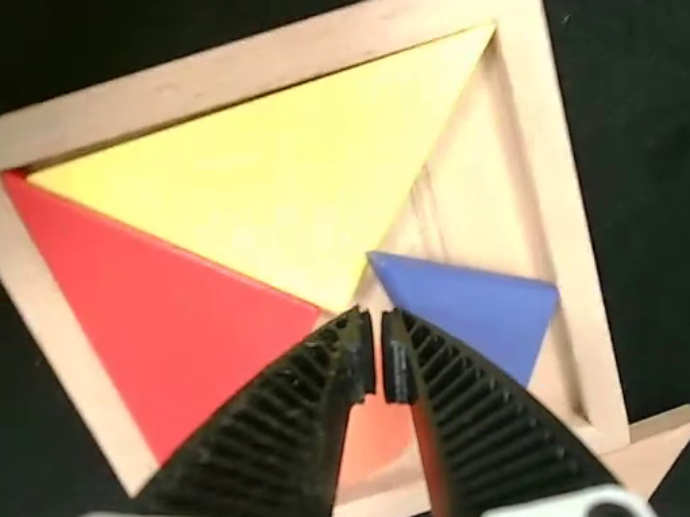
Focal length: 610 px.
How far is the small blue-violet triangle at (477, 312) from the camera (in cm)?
14.8
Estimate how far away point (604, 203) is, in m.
0.150
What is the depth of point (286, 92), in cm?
12.6
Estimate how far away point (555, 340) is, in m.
0.158
